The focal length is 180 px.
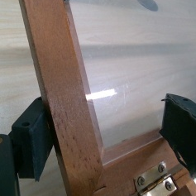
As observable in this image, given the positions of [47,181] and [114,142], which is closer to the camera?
[47,181]

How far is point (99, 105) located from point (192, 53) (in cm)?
22.0

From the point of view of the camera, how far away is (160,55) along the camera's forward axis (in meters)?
0.252

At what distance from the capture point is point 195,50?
0.310 metres

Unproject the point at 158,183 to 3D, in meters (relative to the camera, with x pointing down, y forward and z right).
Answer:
(0.040, 0.083, 0.028)

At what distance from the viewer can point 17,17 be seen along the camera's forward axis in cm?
17.6

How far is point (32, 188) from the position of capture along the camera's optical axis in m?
0.112

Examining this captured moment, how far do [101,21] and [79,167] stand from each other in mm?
206

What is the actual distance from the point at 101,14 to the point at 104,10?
0.58 inches

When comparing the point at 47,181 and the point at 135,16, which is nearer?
the point at 47,181

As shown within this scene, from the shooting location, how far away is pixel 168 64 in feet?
0.823

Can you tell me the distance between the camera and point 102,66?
0.632ft

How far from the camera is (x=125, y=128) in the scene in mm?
165

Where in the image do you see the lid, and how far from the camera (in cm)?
(60, 101), 7.4 cm

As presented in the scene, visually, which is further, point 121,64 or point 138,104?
point 121,64

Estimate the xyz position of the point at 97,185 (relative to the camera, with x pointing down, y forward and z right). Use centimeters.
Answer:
(3.7, 7.5, 0.0)

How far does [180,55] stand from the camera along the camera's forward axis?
0.278m

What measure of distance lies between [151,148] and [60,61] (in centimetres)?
6.0
